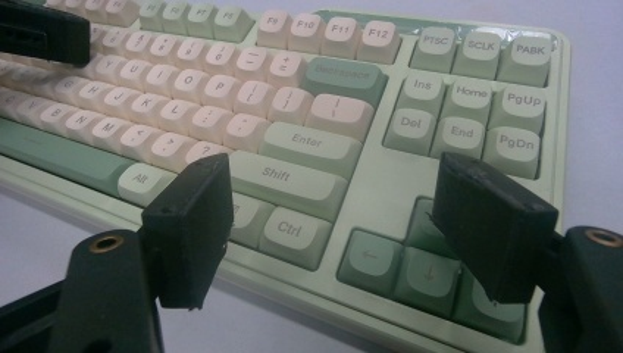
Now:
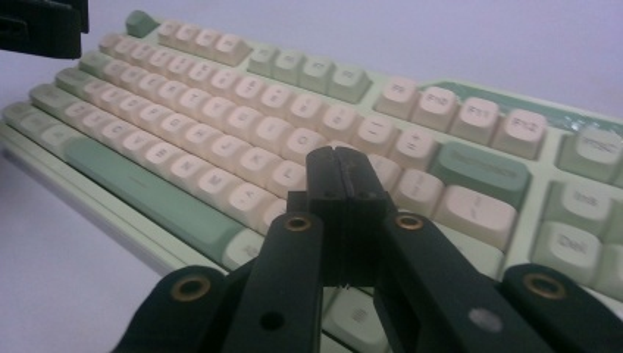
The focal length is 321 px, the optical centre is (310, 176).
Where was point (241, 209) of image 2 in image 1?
[132, 145]
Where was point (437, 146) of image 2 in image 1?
[305, 64]
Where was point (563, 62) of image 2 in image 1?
out of view
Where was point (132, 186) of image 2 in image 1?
[28, 145]
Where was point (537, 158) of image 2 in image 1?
[394, 62]
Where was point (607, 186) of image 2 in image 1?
[445, 74]
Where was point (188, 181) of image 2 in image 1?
[83, 132]
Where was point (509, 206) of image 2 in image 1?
[363, 102]
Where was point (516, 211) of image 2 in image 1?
[371, 105]
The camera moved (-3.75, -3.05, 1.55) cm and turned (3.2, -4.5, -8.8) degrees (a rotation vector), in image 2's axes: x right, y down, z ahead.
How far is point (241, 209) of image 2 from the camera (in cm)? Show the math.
Match in image 1: (132, 145)
Lens distortion: small
Corrected for the turn = (132, 145) rotated by (-3.2, 4.5, 8.8) degrees = (170, 140)
Parallax in x = 170 - 241 = -71 px
Pixels from centre = 170 - 310 = -140 px
Depth = (focal length · move right - pixels from centre · move ahead) / parallax = (321 · (-3.75) - (-140) · 1.55) / (-71) = (-1203.75 - (-217)) / (-71) = -986.75 / (-71) = 13.9 cm
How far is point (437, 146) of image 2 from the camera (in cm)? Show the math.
Match in image 1: (305, 64)
Lens distortion: small
Corrected for the turn = (305, 64) rotated by (-3.2, 4.5, 8.8) degrees = (346, 86)
Parallax in x = 346 - 437 = -91 px
Pixels from centre = 346 - 310 = 36 px
Depth = (focal length · move right - pixels from centre · move ahead) / parallax = (321 · (-3.75) - 36 · 1.55) / (-91) = (-1203.75 - 55.8) / (-91) = -1259.55 / (-91) = 13.8 cm
